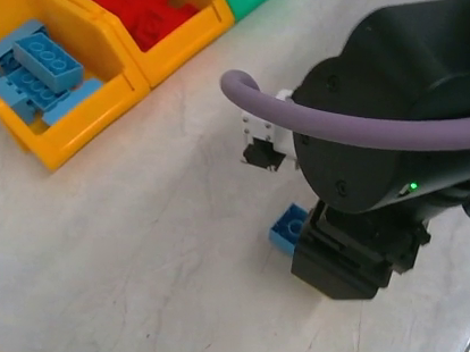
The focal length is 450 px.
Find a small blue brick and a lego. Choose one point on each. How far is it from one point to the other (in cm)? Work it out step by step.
Small blue brick: at (36, 51), depth ≈ 41.4 cm
Lego: at (1, 51), depth ≈ 43.6 cm
Difference in the image plane ≈ 4.6 cm
Depth difference = 43.6 − 41.4 = 2.2 cm
Distance = √(difference in the image plane² + depth difference²) = √(4.6² + 2.2²) = 5.1 cm
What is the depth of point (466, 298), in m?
0.34
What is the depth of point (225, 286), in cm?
35.1
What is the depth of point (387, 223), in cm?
24.8
